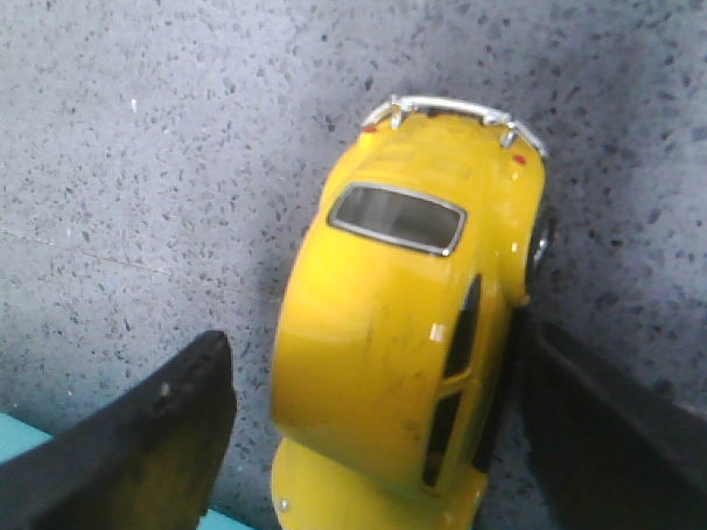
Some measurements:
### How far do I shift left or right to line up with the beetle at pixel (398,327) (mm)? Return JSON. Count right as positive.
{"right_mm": 5}

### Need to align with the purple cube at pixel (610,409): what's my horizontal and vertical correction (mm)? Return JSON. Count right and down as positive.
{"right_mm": null, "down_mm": null}

